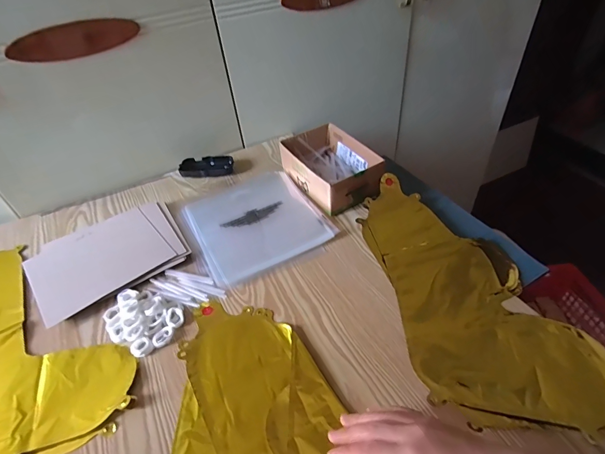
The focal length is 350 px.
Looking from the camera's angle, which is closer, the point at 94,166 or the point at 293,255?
the point at 293,255

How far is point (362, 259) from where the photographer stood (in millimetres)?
562

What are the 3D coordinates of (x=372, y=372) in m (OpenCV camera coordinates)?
(0.086, 0.178, 0.430)

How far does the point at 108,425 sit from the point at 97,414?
19 mm

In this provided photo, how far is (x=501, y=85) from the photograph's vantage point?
1230 millimetres

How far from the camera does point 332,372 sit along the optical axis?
1.421 feet

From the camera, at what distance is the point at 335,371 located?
0.434 metres

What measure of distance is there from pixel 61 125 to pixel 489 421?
2.623 ft

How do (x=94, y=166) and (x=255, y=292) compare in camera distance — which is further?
(x=94, y=166)

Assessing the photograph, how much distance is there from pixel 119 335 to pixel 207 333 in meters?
0.121

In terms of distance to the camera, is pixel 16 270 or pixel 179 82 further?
pixel 179 82

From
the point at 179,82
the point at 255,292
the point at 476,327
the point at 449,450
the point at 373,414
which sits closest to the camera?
the point at 449,450

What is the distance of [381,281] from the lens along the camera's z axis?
0.527 m

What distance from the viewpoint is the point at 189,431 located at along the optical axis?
0.399m

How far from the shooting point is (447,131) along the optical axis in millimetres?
1426

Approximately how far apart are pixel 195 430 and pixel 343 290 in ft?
0.841

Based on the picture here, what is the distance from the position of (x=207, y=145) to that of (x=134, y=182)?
0.566 feet

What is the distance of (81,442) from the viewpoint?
40.2cm

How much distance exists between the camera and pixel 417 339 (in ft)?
1.489

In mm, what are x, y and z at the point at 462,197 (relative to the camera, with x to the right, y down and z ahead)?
(710, -129, 1539)

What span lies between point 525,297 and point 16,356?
3.537 feet

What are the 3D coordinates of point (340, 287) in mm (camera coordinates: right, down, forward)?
(57, 91, 525)

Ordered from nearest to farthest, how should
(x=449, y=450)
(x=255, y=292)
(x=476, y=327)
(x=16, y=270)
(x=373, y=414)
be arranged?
(x=449, y=450)
(x=373, y=414)
(x=476, y=327)
(x=255, y=292)
(x=16, y=270)
